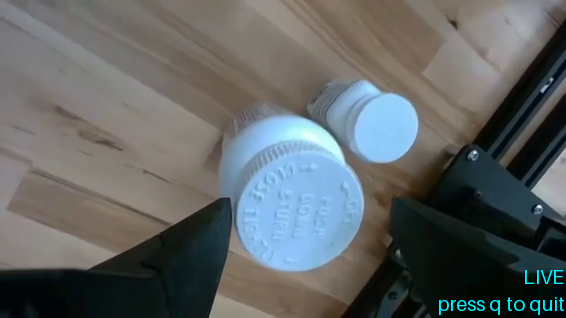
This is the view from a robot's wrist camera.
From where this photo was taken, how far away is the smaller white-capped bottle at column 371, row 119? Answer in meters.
0.158 metres
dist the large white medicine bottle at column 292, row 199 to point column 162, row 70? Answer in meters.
0.152 metres
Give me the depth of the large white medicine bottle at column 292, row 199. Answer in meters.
0.104 metres
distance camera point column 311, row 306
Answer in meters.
0.289 metres
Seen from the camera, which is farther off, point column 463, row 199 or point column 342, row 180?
Point column 463, row 199
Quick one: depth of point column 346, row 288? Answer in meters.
0.290 metres
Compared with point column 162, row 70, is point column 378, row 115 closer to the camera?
Yes
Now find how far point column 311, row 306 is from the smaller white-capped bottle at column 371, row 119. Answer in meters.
0.217 metres
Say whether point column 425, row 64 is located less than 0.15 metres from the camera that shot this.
No
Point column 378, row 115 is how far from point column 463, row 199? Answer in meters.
0.156 metres
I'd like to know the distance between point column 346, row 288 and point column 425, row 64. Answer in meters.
0.224 metres
